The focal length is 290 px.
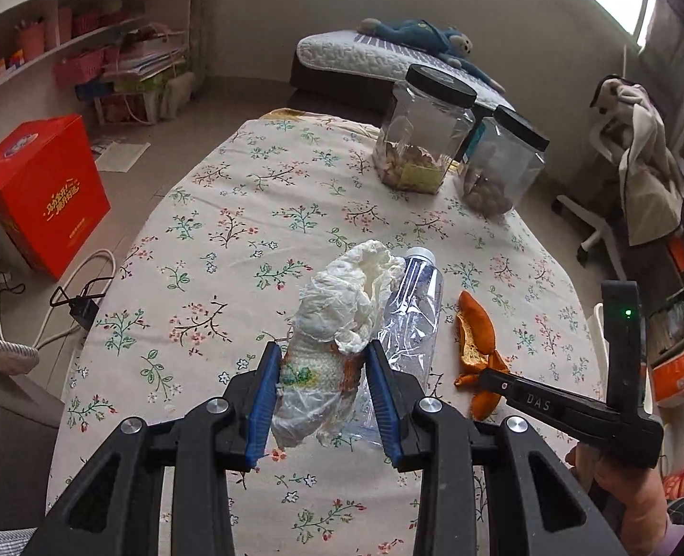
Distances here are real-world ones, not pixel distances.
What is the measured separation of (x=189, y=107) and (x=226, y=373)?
1.192 meters

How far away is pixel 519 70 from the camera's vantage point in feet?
2.729

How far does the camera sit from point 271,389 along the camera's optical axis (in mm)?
98

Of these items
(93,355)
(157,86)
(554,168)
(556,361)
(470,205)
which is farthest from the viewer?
(554,168)

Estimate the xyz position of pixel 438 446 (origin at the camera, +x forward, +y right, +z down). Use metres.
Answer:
(0.063, 0.025, 0.042)

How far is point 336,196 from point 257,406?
0.303 meters

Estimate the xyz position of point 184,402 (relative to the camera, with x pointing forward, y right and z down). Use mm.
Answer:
(181, -115, 92)

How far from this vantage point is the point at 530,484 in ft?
0.150

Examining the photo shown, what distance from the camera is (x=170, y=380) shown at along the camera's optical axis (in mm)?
187

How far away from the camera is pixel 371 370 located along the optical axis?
0.107 m

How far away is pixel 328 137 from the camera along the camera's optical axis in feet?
1.367

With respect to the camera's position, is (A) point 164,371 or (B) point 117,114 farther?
(B) point 117,114

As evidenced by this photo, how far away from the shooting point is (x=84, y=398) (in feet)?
0.500

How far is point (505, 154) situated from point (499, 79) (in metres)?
0.981

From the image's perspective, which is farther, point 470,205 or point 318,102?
point 318,102

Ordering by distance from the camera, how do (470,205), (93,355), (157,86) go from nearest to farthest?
(93,355), (470,205), (157,86)

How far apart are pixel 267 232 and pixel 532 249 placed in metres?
0.400

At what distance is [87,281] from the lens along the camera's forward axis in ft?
1.503

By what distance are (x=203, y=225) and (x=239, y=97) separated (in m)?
1.091

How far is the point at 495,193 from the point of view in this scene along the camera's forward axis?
15.06 inches

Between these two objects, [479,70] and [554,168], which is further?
[554,168]

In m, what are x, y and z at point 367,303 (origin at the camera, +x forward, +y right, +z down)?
(0.114, 0.010, 0.010)

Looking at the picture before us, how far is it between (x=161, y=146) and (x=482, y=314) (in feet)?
3.259
